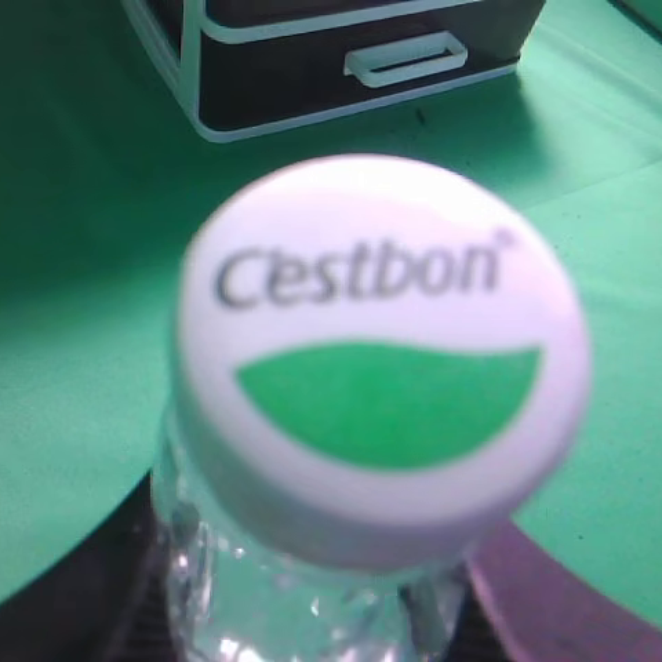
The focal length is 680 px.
<question>The white handle @ [436, 54] — how wide is it in reality (inches)?</question>
<answer>1.3</answer>
